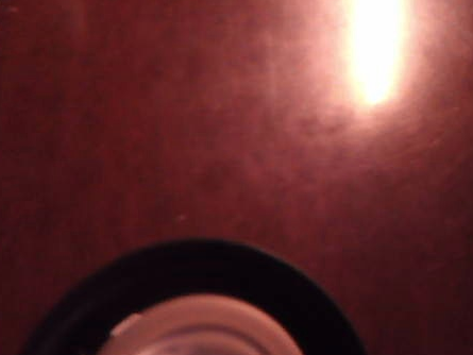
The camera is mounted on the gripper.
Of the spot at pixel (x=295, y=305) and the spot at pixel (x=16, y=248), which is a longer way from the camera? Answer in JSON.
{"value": "spot at pixel (x=16, y=248)"}
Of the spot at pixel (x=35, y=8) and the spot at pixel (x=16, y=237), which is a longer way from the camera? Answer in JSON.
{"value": "spot at pixel (x=35, y=8)"}
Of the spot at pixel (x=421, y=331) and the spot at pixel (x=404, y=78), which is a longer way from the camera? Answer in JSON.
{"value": "spot at pixel (x=404, y=78)"}
